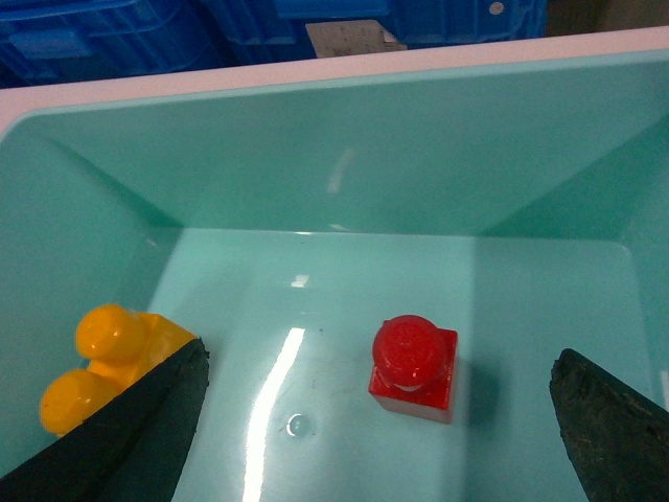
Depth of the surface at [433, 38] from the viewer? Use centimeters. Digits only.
36.1

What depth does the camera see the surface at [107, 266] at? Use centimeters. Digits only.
26.8

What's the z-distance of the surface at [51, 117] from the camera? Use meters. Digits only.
0.215

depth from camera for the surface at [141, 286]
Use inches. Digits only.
10.8

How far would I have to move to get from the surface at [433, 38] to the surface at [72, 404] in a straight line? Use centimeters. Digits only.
37.0

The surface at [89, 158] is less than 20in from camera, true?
Yes

